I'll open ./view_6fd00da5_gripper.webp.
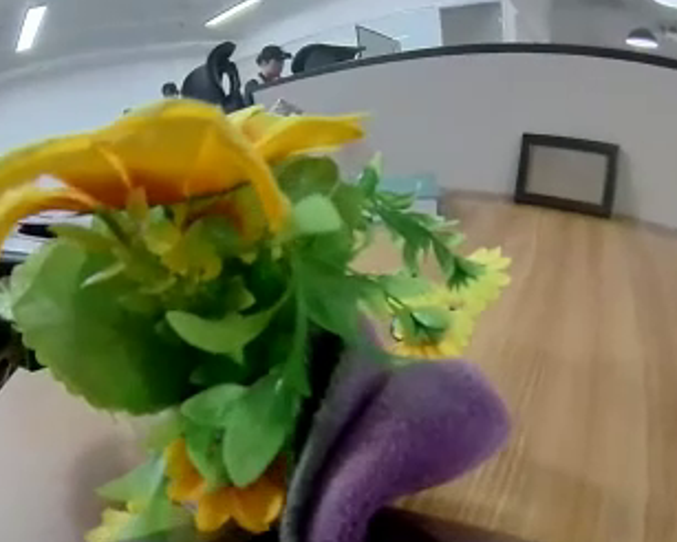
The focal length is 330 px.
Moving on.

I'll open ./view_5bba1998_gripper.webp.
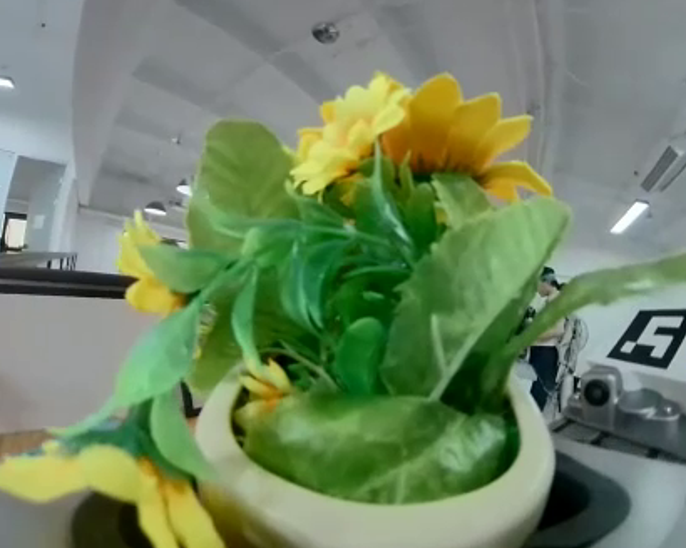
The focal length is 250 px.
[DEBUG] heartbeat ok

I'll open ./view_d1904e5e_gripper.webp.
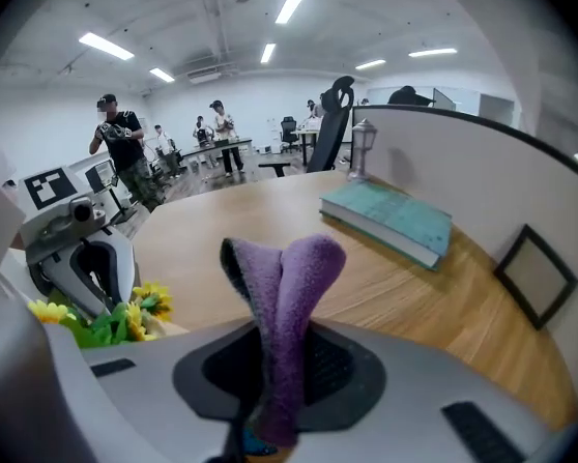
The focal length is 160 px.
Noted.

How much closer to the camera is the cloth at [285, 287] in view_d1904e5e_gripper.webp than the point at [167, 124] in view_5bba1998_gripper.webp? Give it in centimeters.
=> 342.5 cm.
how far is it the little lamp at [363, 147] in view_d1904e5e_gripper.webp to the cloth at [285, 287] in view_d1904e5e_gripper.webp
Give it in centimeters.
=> Approximately 47.9 cm.
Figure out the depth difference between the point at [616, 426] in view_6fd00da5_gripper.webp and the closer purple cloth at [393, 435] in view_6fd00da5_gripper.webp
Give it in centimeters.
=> Approximately 5.8 cm.
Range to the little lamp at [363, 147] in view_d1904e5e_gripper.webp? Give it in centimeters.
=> Approximately 40.8 cm.
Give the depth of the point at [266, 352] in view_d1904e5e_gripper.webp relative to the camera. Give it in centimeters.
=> Approximately 7.2 cm.
